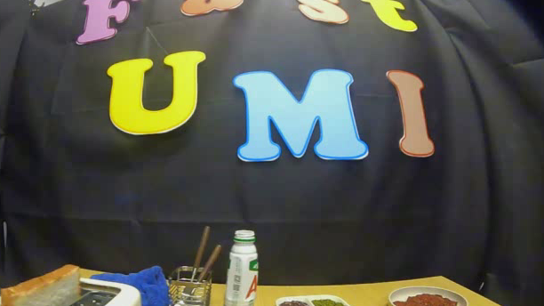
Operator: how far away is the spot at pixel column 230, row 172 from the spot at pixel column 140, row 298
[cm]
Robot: Around 56.1 cm, point to point.
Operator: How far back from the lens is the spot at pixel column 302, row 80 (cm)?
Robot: It's roughly 84.7 cm from the lens.
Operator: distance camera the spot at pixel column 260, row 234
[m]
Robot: About 0.741 m from the camera.
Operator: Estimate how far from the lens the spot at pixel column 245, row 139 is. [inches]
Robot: 31.3 in.
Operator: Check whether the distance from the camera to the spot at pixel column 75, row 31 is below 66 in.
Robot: Yes
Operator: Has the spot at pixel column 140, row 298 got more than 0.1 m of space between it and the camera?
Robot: Yes
